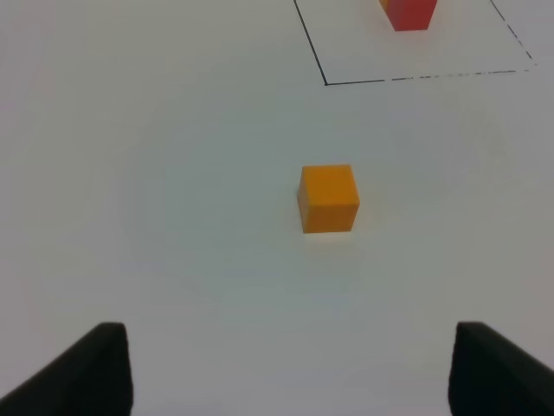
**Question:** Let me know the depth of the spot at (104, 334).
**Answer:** 4.3 inches

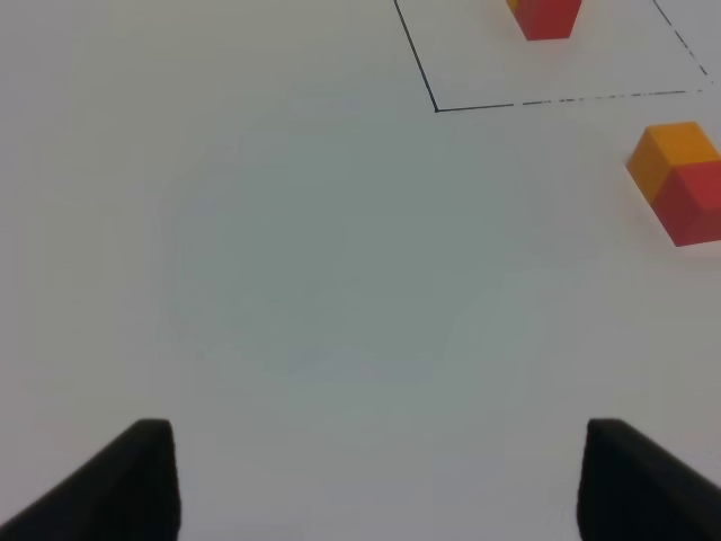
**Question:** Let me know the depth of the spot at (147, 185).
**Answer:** 17.6 inches

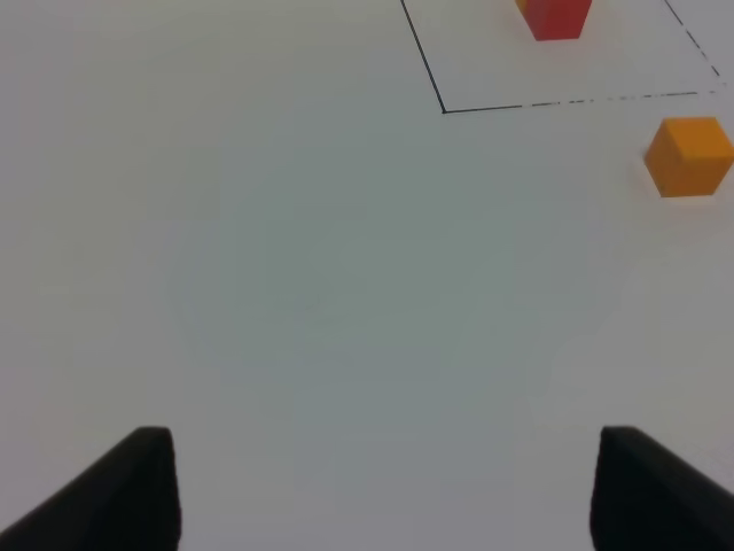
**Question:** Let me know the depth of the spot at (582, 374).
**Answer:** 14.9 inches

